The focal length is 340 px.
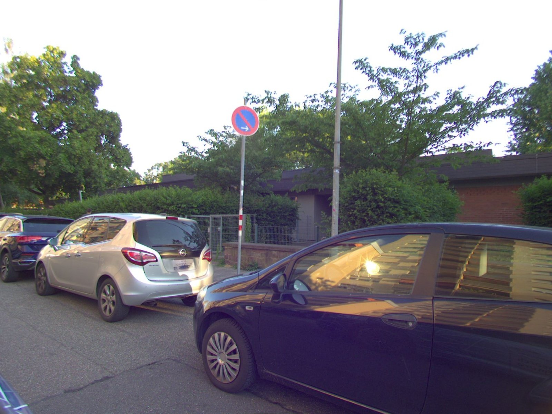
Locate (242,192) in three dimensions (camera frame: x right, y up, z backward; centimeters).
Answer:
(-153, 62, -1555)

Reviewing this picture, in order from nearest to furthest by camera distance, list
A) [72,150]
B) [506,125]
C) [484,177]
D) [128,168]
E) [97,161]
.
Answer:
[484,177], [72,150], [97,161], [128,168], [506,125]

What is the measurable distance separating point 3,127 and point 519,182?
27.1 metres

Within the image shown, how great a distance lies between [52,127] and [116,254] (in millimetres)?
25694

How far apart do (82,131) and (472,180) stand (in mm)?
25052

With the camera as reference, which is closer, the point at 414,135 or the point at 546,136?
the point at 414,135

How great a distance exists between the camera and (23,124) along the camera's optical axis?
2360cm

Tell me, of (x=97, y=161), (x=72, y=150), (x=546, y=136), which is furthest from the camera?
(x=546, y=136)

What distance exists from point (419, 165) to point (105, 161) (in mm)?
20010

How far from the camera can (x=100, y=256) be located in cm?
503

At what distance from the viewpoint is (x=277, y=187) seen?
21.2 meters

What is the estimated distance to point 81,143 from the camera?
21.1 m

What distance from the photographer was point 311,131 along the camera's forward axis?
36.9 ft

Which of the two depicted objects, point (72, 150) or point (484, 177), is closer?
point (484, 177)

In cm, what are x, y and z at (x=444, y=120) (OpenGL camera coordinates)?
(551, 275, -1144)

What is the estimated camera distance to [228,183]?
15.7 metres

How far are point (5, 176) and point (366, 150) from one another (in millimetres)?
25010

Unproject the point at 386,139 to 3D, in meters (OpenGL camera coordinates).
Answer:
(3.12, 1.87, -9.84)

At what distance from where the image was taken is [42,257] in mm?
6367

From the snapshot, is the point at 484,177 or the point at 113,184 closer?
the point at 484,177

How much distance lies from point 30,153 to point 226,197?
12.8 m

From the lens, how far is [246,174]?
1570 centimetres

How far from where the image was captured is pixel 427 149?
10.7 metres
